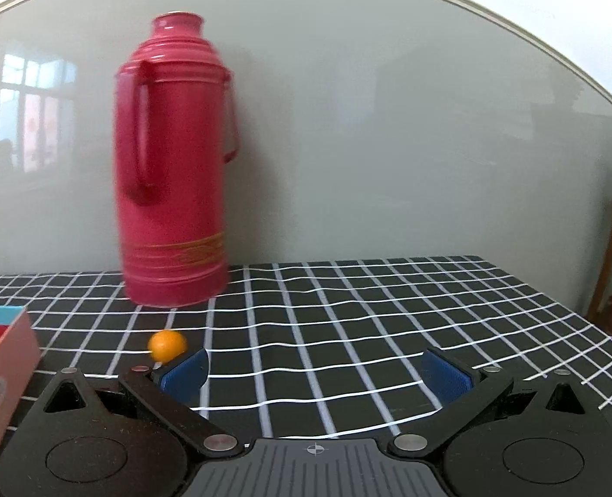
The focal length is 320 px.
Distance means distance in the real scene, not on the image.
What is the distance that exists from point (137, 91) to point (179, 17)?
13.3cm

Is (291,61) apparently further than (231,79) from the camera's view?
Yes

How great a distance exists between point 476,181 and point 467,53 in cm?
26.5

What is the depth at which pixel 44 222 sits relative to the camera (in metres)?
0.415

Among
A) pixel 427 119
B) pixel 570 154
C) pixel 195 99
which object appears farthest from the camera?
pixel 570 154

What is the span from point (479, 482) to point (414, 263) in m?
0.537

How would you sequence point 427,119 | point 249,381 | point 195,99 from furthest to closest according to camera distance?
point 427,119 > point 195,99 > point 249,381

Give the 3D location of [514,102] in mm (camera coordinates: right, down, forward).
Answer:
(445, -324, 543)

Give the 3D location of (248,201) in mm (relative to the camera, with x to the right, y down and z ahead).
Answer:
(-88, -72, 492)

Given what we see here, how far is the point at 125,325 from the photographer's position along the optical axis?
12.30 inches

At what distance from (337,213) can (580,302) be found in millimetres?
949

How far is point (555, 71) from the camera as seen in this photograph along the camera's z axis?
1.782 feet

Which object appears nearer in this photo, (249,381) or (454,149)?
(249,381)

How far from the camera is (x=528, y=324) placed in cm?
35.0

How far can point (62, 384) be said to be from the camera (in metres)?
0.065

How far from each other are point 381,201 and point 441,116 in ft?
0.658

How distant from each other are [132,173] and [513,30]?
0.787 m

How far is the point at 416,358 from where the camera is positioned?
0.956ft

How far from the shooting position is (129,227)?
335 millimetres

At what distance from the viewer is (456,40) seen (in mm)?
482

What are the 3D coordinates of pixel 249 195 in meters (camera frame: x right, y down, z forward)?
(-0.086, -0.082, 0.490)

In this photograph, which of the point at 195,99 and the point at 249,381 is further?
the point at 195,99

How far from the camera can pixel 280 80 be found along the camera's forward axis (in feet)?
1.477
